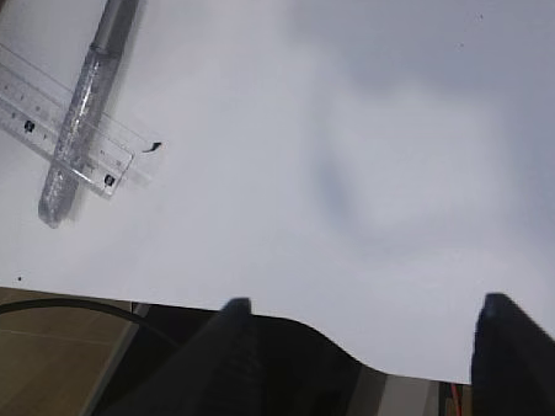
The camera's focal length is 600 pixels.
**Question:** Looking through the camera, which side of the ruler located at x=5, y=95 does the glue pen located at x=101, y=64 not sit on, right or left?
**Answer:** left

**Question:** In standard pixel coordinates, does the ruler located at x=5, y=95 have a smaller x-coordinate than the glue pen located at x=101, y=64?
**Answer:** yes

